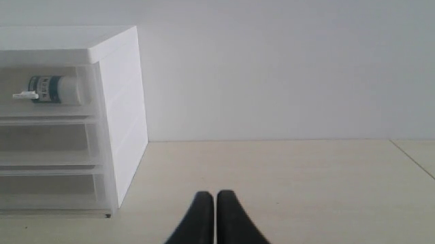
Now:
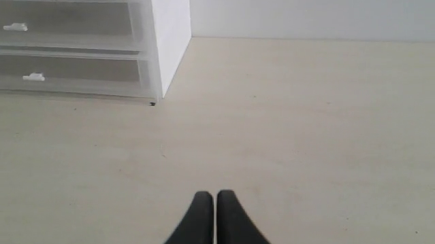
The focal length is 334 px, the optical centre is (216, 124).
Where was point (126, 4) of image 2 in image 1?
[82, 124]
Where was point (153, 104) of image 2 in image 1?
[108, 216]
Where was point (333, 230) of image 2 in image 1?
out of view
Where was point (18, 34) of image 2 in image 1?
out of view
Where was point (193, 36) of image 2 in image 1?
[150, 141]
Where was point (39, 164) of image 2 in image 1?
out of view
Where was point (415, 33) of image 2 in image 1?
[347, 129]
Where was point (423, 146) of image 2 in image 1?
[367, 239]
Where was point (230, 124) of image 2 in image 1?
hidden
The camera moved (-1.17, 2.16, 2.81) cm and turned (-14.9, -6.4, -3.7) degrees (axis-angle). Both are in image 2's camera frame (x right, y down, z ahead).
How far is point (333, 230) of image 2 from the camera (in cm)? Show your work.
Match in image 1: out of view, so can't triangulate
Depth by eye ≈ 30.5 cm
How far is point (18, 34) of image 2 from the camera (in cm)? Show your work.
Match in image 1: out of view, so can't triangulate
Depth by eye ≈ 44.3 cm
